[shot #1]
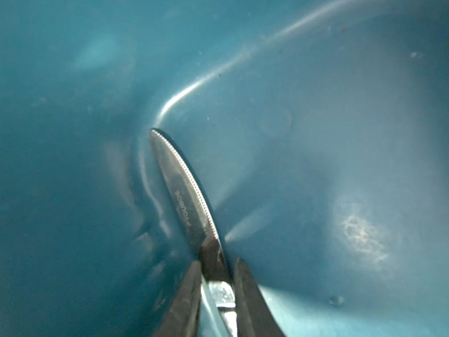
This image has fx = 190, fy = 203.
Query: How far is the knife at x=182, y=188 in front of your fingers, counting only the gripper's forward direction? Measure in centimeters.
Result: 1.2 centimetres
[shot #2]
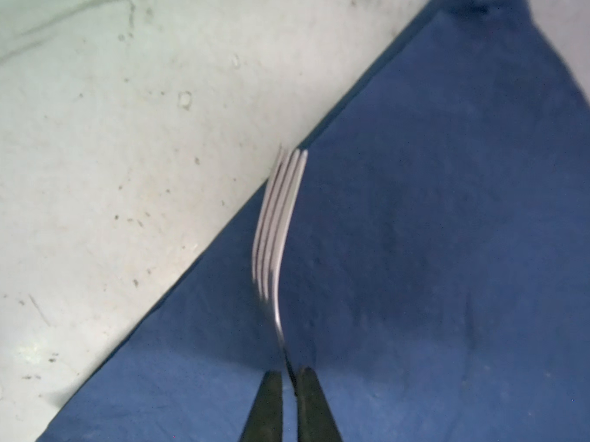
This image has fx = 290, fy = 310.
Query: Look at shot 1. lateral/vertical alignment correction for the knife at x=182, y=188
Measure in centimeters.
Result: left 1.4 centimetres, up 3.8 centimetres
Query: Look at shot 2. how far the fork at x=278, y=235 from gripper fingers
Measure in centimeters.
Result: 4.5 centimetres
